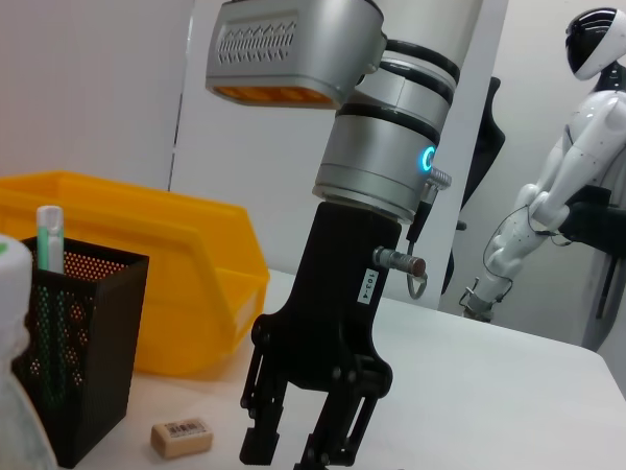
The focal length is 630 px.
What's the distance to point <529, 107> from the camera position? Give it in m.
2.323 meters.
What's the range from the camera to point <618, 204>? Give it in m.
That's 1.897 meters.
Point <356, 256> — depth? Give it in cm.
31.7 centimeters from the camera.
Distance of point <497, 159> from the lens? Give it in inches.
Looks like 93.6 inches.
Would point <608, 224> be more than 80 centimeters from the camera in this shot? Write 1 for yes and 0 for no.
1
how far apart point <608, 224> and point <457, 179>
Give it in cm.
Looks like 119.7 centimeters.
